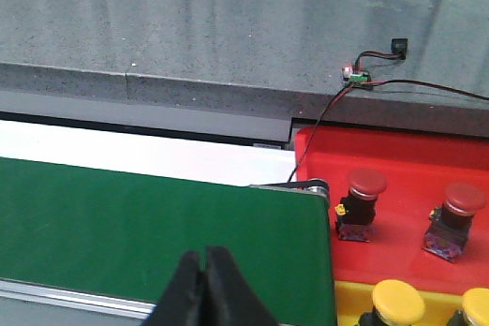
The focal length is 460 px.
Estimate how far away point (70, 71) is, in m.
0.605
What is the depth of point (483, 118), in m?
0.548
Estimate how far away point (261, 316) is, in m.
0.081
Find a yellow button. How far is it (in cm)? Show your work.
Position in the image: (397, 302)
Opposite edges: (385, 280), (410, 324)
Size in pixels = sqrt((410 - 385)^2 + (324 - 280)^2) = 51 px
Real size: about 3.6 cm
Distance = focal length * real size / size in pixels = 460 * 3.6 / 51 = 32.5 cm
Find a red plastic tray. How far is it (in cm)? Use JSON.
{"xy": [419, 165], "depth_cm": 60.0}
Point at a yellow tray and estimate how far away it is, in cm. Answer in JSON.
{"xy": [354, 296], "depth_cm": 41.4}
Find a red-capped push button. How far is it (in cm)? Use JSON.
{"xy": [366, 182], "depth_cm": 45.6}
